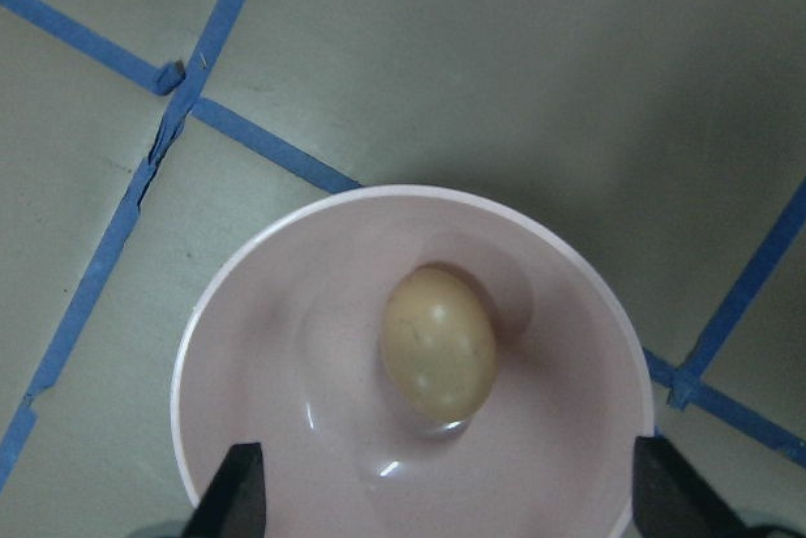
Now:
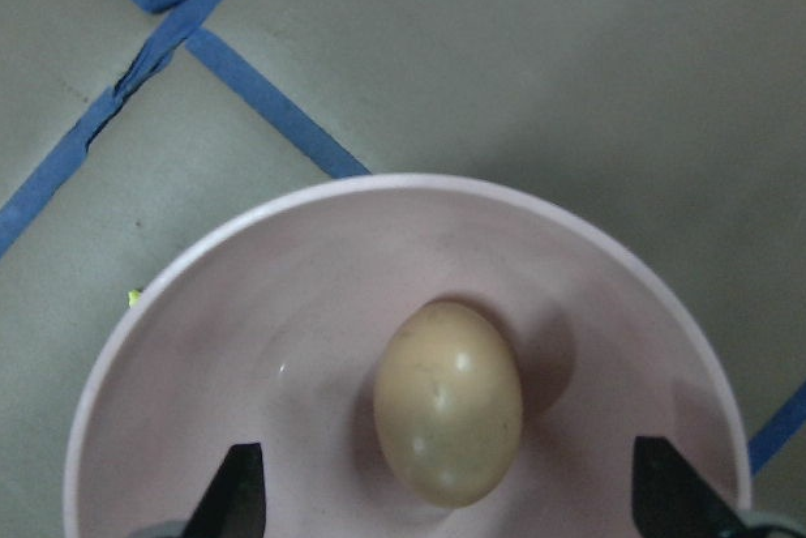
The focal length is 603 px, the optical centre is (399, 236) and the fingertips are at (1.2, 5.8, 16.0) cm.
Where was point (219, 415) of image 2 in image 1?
[277, 384]
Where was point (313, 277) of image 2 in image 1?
[321, 269]
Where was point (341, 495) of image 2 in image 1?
[380, 428]
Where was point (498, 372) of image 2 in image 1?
[468, 315]
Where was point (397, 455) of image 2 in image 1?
[407, 389]
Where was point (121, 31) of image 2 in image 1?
[143, 114]
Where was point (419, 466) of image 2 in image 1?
[426, 395]
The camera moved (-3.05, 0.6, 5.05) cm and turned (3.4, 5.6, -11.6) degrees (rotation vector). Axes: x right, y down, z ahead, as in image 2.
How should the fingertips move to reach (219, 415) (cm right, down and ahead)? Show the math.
In image 1: (277, 384)
Lens distortion: small
Corrected for the turn = (277, 384) rotated by (-3.4, -5.6, 11.6) degrees = (180, 392)
Disparity in x = 180 − 219 = -39 px
Pixels from centre = 180 − 399 = -219 px
Depth = (focal length × move right − pixels from centre × move ahead) ÷ disparity = (603 × (-3.05) − (-219) × 5.05) ÷ (-39) = (-1839.15 − (-1105.95)) ÷ (-39) = -733.2 ÷ (-39) = 18.8 cm
Right of the camera = (x − centre x) × depth ÷ focal length = (219 − 399) × 18.8 ÷ 603 = -5.6 cm
Down from the camera = (y − centre y) × depth ÷ focal length = (415 − 236) × 18.8 ÷ 603 = 5.6 cm
Offset = (right, down, depth) − fingertips = (-5.6, 5.6, 18.8) − (1.2, 5.8, 16.0) = (-6.8, -0.2, 2.8) cm
Between the fingers? no
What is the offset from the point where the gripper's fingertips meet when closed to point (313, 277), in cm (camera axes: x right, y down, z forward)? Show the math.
In image 1: (321, 269)
Lens distortion: small
Corrected for the turn = (321, 269) rotated by (-3.4, -5.6, 11.6) degrees = (251, 283)
Disparity in x = 251 − 313 = -62 px
Pixels from centre = 251 − 399 = -148 px
Depth = (focal length × move right − pixels from centre × move ahead) ÷ disparity = (603 × (-3.05) − (-148) × 5.05) ÷ (-62) = (-1839.15 − (-747.4)) ÷ (-62) = -1091.75 ÷ (-62) = 17.6 cm
Right of the camera = (x − centre x) × depth ÷ focal length = (313 − 399) × 17.6 ÷ 603 = -2.5 cm
Down from the camera = (y − centre y) × depth ÷ focal length = (277 − 236) × 17.6 ÷ 603 = 1.2 cm
Offset = (right, down, depth) − fingertips = (-2.5, 1.2, 17.6) − (1.2, 5.8, 16.0) = (-3.7, -4.6, 1.6) cm
Between the fingers? no
